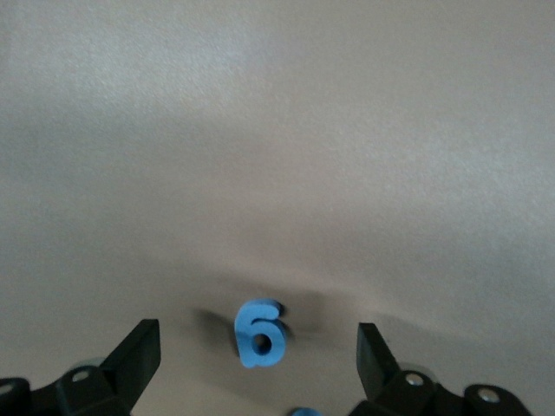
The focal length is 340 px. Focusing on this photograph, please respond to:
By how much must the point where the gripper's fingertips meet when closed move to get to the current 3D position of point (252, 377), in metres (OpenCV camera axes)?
(-0.004, 0.024, 0.011)

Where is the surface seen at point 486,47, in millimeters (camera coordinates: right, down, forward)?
(91, -73, 147)

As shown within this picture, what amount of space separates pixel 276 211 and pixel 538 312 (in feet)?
0.449

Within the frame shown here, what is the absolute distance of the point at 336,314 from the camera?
0.551 feet

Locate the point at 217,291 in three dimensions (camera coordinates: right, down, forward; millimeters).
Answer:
(-32, 40, 169)

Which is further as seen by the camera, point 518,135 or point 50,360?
point 50,360

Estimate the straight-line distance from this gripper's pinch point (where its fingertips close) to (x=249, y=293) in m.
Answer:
0.022

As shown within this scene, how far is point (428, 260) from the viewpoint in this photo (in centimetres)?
16.2

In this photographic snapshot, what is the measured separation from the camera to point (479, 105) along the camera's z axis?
0.150 metres

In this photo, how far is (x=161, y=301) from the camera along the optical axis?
171 mm

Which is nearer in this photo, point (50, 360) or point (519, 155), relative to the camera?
point (519, 155)

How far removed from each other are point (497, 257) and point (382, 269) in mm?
55

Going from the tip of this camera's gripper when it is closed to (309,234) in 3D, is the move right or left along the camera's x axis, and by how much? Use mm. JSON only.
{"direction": "right", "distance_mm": 24}

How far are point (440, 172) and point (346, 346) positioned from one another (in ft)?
0.318

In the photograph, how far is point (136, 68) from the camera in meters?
0.155

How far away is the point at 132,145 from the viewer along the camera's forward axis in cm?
16.1

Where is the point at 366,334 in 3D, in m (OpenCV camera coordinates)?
(0.035, 0.050, 0.137)

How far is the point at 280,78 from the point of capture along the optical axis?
0.153 m

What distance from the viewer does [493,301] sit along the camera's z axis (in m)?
0.163

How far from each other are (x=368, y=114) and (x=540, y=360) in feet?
0.488

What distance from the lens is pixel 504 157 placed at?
0.502 feet

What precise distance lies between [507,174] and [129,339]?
0.179m

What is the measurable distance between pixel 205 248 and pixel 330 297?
0.067 meters

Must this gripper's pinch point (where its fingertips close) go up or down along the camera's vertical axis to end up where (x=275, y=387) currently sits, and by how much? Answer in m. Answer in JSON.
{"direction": "down", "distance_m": 0.030}
